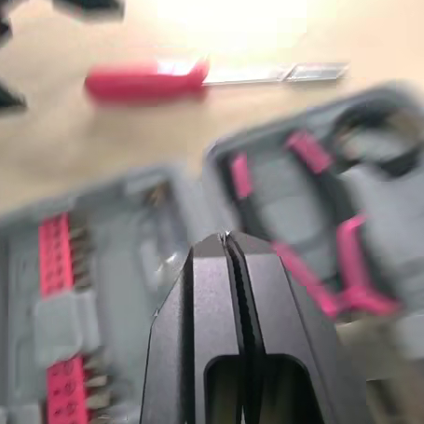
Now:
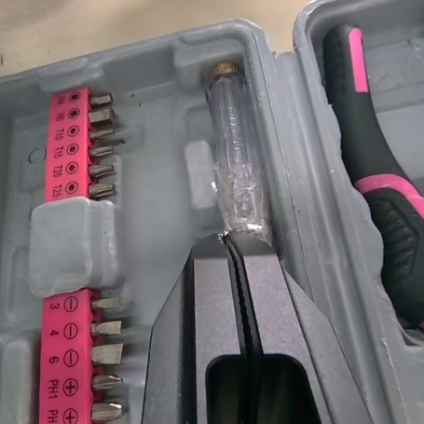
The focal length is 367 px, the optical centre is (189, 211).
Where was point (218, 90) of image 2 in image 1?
[156, 206]
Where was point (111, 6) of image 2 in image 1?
[76, 153]
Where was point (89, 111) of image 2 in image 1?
[69, 230]
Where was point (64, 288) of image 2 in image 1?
[62, 357]
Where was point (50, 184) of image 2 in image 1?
[45, 285]
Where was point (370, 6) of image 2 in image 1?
[244, 143]
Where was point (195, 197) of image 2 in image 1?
[149, 280]
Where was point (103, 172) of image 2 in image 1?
[83, 271]
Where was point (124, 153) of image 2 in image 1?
[96, 256]
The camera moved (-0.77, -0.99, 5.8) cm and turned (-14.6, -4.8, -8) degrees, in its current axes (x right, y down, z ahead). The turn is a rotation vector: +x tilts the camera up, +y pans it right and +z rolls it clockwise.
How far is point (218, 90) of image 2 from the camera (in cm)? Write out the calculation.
Match in image 1: (156, 206)
Lens distortion: small
With the camera's turn undone = (156, 206) rotated by (14.6, 4.8, 8) degrees = (194, 108)
Disparity in x = 194 − 218 = -24 px
Pixels from centre = 194 − 189 = 5 px
Depth = (focal length × move right − pixels from centre × move ahead) / disparity = (367 × (-0.77) − 5 × 5.8) / (-24) = (-282.59 − 29) / (-24) = -311.59 / (-24) = 13.0 cm
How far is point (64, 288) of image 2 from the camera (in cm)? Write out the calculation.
Match in image 1: (62, 357)
Lens distortion: small
With the camera's turn undone = (62, 357) rotated by (14.6, 4.8, 8) degrees = (91, 240)
Disparity in y = 240 − 288 = -48 px
Pixels from centre = 240 − 211 = 29 px
Depth = (focal length × move down − pixels from centre × move ahead) / disparity = (367 × (-0.99) − 29 × 5.8) / (-48) = (-363.33 − 168.2) / (-48) = -531.53 / (-48) = 11.1 cm
